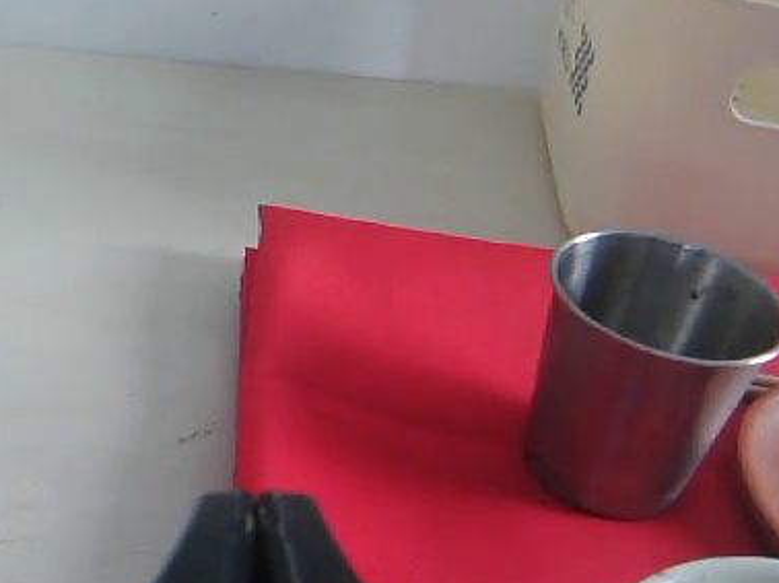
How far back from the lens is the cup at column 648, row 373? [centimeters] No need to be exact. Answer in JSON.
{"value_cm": 32}

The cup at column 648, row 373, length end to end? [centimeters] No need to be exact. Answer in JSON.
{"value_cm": 10}

